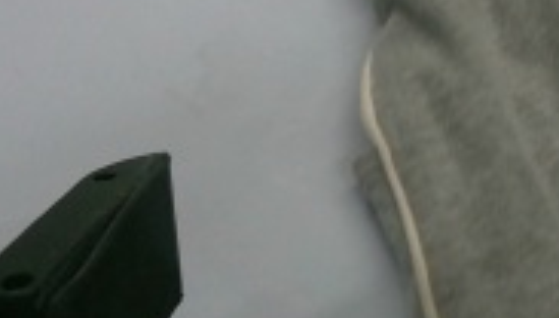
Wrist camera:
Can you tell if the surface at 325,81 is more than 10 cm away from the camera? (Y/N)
Y

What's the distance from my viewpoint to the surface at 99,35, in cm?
20.0 cm

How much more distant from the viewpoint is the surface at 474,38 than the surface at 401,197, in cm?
2.8 cm

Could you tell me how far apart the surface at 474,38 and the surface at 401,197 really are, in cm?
6.1 cm

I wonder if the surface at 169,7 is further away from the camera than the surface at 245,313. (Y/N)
Y

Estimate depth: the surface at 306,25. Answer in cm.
20.2 cm

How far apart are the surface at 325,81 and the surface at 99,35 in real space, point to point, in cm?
6.7 cm

